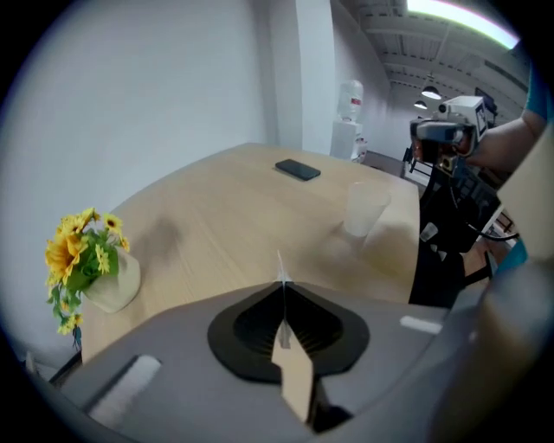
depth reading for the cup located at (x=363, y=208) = 18 centimetres
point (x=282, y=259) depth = 20 centimetres
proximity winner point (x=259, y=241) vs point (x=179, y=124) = point (x=259, y=241)
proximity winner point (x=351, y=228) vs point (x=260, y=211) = point (x=351, y=228)
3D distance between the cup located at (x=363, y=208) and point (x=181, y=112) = 87 centimetres
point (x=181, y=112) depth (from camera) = 47 centimetres
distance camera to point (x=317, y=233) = 23 centimetres
